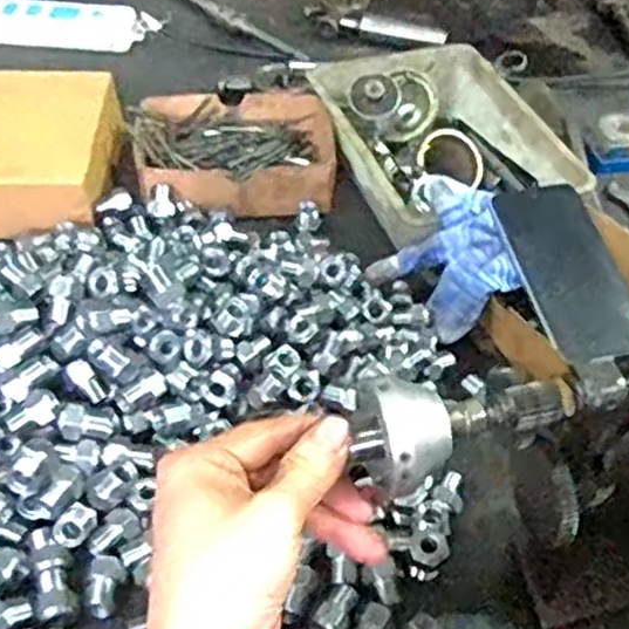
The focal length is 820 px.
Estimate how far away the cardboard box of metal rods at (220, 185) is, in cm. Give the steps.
Edge pixels: (132, 154), (336, 154)
Real size ~ 18.4 cm
Size in the image = 336 - 132 = 204 px
Depth = focal length * real size / size in the image = 820 * 18.4 / 204 = 74.0 cm
